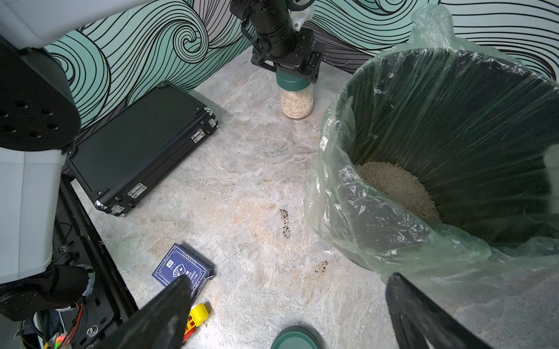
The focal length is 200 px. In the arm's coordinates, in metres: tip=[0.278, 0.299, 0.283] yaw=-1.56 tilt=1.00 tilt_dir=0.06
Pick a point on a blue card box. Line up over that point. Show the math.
Blue card box: pixel (181, 268)
Where the gripper would land: (299, 294)
Gap right in the image: about -0.207 m
Gap up in the image: about 0.035 m
Image right, in the arm's axes = (cos(yaw), sin(yaw)) = (cos(-1.56), sin(-1.56)) = (0.011, -1.000)
Image up, in the arm's axes = (-sin(yaw), cos(yaw)) = (1.000, 0.011)
Move = gap right * image right + gap up * image up = -0.207 * (0.011, -1.000) + 0.035 * (1.000, 0.011) = (0.033, 0.207) m
Target = tip + move = (0.278, 0.299) + (0.033, 0.207) = (0.311, 0.506) m
Length of the move = sqrt(0.033^2 + 0.207^2) = 0.210 m
Lined up before the move (within 0.02 m)? 0.210 >= 0.02, so no
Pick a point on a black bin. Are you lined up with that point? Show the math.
Black bin: pixel (453, 106)
Where the gripper would land: (299, 294)
Gap right in the image: about 0.199 m
Gap up in the image: about 0.183 m
Image right, in the arm's axes = (cos(yaw), sin(yaw)) = (cos(-1.56), sin(-1.56)) = (0.011, -1.000)
Image up, in the arm's axes = (-sin(yaw), cos(yaw)) = (1.000, 0.011)
Move = gap right * image right + gap up * image up = 0.199 * (0.011, -1.000) + 0.183 * (1.000, 0.011) = (0.185, -0.197) m
Target = tip + move = (0.278, 0.299) + (0.185, -0.197) = (0.463, 0.102) m
Length of the move = sqrt(0.185^2 + (-0.197)^2) = 0.270 m
Lined up (within 0.02 m)? 0.270 >= 0.02, so no
